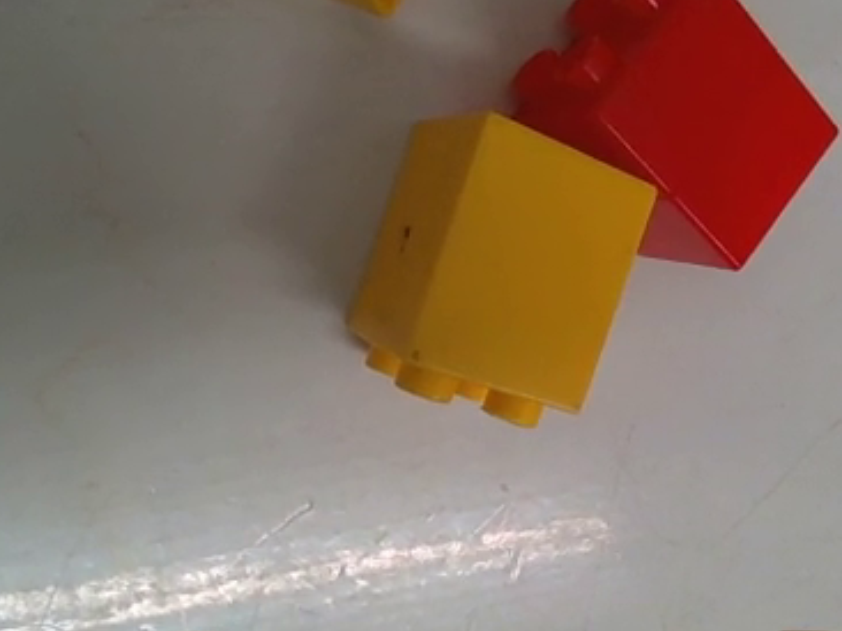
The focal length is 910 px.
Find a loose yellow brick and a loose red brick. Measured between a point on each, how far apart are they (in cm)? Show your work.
Loose yellow brick: at (500, 265), depth ~ 13.4 cm
Loose red brick: at (679, 113), depth ~ 14.2 cm
Difference across the image ~ 3.8 cm
Depth difference = 14.2 - 13.4 = 0.8 cm
Straight-line distance = sqrt(difference across the image**2 + depth difference**2) = sqrt(3.8**2 + 0.8**2) = 3.9 cm
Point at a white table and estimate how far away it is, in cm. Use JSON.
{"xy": [44, 369], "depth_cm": 14.0}
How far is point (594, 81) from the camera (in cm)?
14.0
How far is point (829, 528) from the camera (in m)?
0.21
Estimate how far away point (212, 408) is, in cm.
15.1
